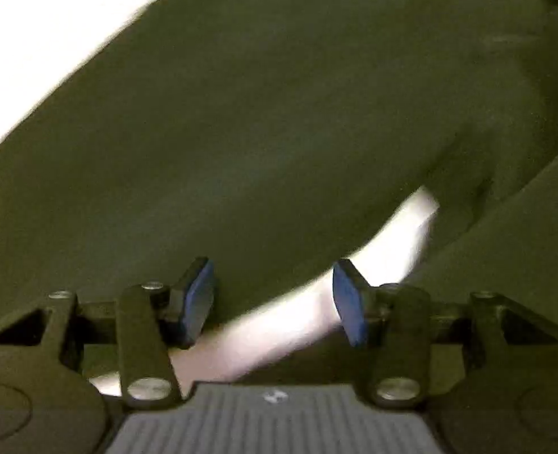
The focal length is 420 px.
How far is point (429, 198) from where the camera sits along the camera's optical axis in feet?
0.686

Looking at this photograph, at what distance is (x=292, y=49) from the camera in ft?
0.787

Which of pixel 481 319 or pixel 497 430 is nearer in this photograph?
pixel 497 430

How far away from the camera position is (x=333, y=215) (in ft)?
0.679

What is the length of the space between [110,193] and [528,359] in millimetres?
205

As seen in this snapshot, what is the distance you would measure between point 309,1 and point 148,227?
0.179 meters

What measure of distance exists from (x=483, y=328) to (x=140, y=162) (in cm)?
19.0

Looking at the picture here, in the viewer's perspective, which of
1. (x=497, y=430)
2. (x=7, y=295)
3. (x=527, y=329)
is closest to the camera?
(x=497, y=430)

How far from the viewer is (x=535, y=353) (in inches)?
2.67

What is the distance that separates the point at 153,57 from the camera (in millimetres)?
241

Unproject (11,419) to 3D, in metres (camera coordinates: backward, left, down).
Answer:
(-0.052, 0.042, 0.032)

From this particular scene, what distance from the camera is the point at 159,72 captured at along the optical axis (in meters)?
0.237

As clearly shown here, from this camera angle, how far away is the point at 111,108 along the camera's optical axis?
22.9cm

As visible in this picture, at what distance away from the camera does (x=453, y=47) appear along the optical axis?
24.0cm

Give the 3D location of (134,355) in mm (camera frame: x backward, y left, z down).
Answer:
(-77, 28, 26)

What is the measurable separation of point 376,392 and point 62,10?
326 mm

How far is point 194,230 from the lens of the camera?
202mm

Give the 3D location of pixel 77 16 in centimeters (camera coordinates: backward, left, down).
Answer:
(-25.7, 15.0, -15.1)

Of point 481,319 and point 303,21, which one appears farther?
point 303,21

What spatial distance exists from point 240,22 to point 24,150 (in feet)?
0.524

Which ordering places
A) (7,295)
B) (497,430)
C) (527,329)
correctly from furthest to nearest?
(7,295)
(527,329)
(497,430)

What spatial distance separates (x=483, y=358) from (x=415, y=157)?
16.0 cm

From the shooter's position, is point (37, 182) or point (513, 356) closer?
point (513, 356)
